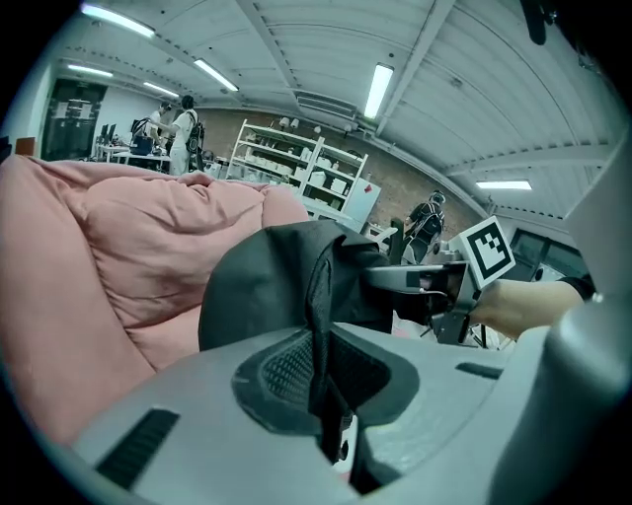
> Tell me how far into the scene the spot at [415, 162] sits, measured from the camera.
2.89m from the camera.
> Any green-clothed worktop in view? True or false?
False
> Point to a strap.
[318, 325]
